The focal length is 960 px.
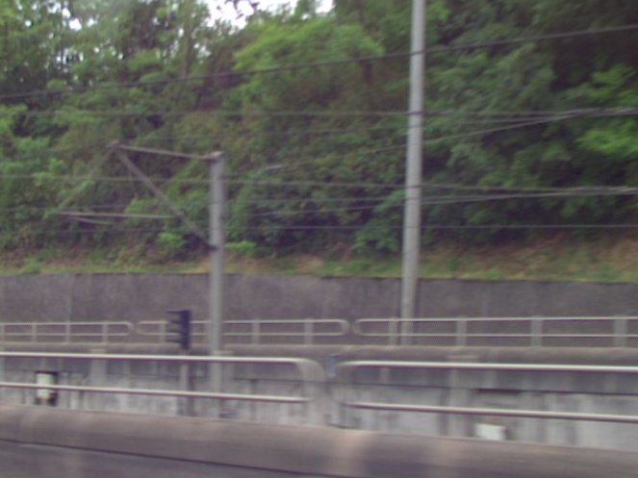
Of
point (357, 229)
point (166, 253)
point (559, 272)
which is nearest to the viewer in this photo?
point (559, 272)

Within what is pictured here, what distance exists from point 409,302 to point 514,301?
2.67 m

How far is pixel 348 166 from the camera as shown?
27.3 m

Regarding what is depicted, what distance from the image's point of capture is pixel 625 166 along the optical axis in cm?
2520

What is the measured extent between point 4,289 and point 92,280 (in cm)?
503

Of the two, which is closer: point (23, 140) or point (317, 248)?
point (317, 248)

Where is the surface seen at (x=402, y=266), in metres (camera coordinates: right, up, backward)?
(2.16, -0.77, -26.64)

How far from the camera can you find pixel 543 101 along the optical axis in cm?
2440

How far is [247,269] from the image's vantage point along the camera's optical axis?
2944 cm

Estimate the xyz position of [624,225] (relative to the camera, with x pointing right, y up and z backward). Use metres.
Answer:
(7.23, 0.26, -24.72)

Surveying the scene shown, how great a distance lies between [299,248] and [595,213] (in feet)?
27.9

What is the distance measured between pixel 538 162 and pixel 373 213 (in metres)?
4.76

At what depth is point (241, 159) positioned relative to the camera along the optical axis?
32588 mm

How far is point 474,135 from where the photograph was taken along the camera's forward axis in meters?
25.5

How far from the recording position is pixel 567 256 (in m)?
24.5

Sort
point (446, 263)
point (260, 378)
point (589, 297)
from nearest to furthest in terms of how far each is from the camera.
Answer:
point (260, 378), point (589, 297), point (446, 263)

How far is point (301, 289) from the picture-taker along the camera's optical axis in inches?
1045

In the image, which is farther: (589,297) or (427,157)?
(427,157)

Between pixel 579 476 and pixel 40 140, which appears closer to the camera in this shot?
pixel 579 476

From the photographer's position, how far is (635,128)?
2421 cm

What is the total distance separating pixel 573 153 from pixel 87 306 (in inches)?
630

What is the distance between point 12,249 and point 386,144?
17.5 metres

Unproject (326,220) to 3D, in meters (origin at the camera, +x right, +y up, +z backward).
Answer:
(0.13, 0.48, -27.99)
